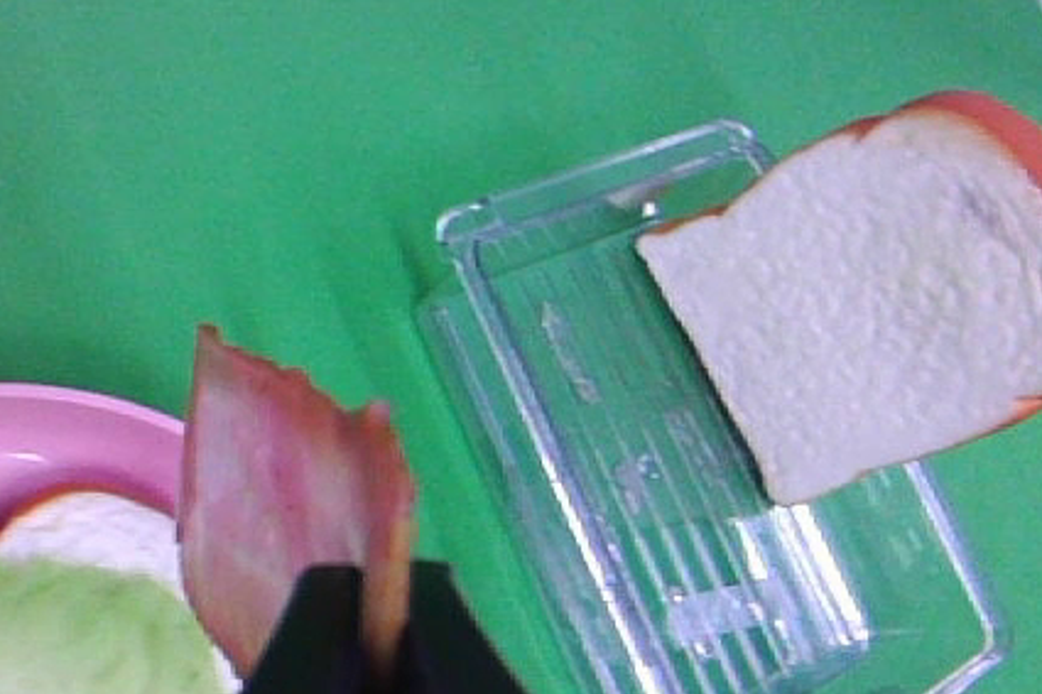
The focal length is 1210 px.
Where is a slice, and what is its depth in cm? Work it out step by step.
Pixel: (913, 285)
Opposite edges: (824, 141), (972, 437)
Span in pixels = sqrt((972 - 824)**2 + (437 - 141)**2) = 331 px
Real span ~ 9.7 cm
Distance from the camera = focal length * real span / span in pixels = 1210 * 9.7 / 331 = 35.5 cm
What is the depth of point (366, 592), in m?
0.109
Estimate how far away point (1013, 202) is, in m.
0.333
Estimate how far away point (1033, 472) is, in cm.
49.4
